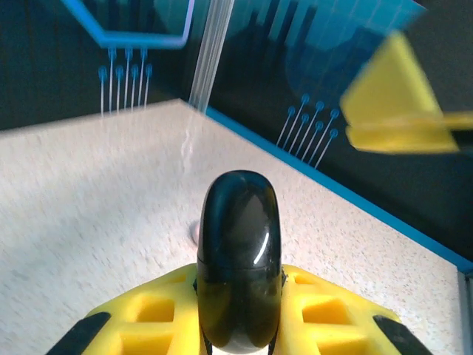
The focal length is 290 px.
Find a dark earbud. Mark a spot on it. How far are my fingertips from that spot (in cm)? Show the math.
Where the fingertips would meet: at (240, 282), depth ≈ 9.3 cm
Dark earbud: at (239, 253), depth ≈ 6.5 cm
Ahead = object depth - fingertip depth = 6.5 - 9.3 = -2.8 cm
Right of the fingertips ≈ -0.1 cm
Down from the fingertips ≈ -1.7 cm
Total distance = √(ahead² + right² + down²) = √((-2.8)² + (-0.1)² + (-1.7)²) = 3.3 cm
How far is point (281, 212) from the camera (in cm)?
49.7
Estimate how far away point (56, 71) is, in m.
0.470
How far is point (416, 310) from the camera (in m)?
0.404
